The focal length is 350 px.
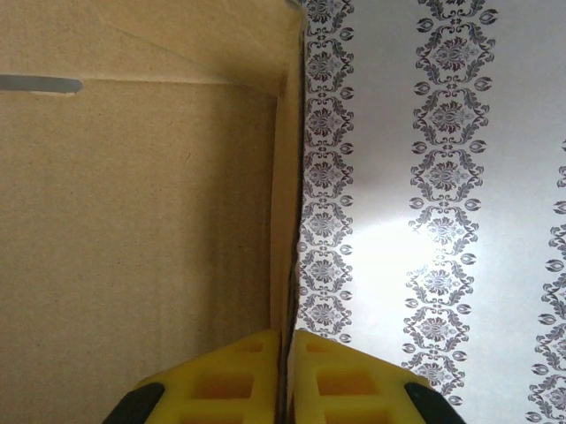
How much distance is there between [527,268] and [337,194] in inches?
8.34

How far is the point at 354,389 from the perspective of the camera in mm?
73

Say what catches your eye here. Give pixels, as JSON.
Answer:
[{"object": "upright box wall", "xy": [141, 229]}]

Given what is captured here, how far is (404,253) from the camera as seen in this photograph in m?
0.40

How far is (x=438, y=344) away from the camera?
405 mm

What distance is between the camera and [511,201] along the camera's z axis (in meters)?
0.35

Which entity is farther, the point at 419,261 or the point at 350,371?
the point at 419,261

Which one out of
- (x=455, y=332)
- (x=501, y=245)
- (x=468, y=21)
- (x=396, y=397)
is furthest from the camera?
(x=455, y=332)

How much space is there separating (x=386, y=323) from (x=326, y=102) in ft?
0.89

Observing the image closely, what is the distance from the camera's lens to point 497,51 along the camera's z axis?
325 millimetres

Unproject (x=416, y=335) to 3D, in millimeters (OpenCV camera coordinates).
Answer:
(158, 142, 411)

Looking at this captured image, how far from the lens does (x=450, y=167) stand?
36.1 cm

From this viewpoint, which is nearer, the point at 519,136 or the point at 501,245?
the point at 519,136

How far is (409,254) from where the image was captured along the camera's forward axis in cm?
39.4

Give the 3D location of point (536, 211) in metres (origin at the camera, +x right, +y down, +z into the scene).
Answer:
(0.252, -0.004, 0.342)

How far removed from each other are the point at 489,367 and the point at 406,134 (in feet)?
0.92

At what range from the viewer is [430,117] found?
1.172ft

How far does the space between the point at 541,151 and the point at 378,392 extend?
1.197 feet
